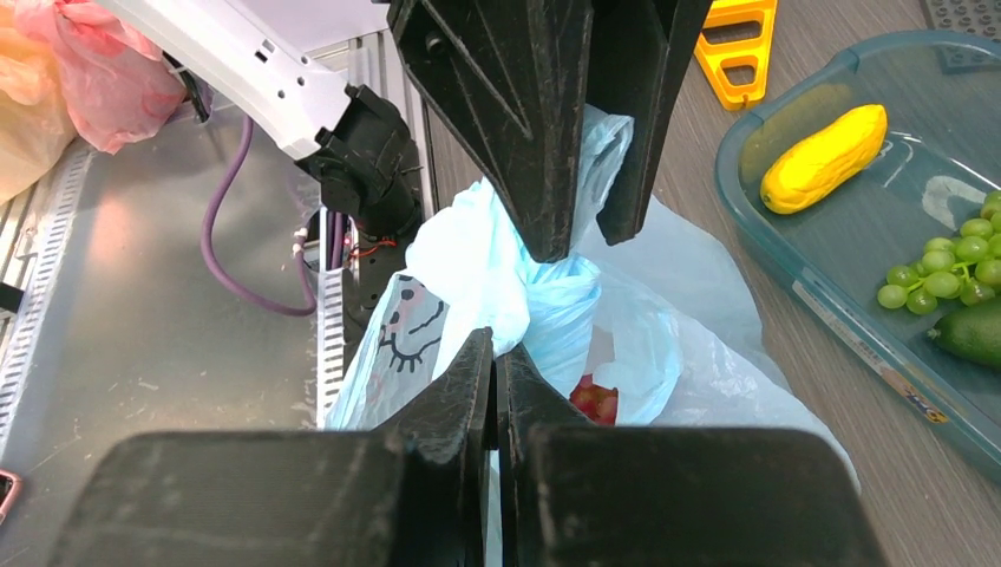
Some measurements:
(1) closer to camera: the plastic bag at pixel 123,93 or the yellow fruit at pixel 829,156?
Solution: the yellow fruit
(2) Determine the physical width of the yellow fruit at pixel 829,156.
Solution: 4.8cm
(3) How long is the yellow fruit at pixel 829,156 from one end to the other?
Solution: 12.0cm
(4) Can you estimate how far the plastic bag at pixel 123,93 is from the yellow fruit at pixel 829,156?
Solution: 77.0cm
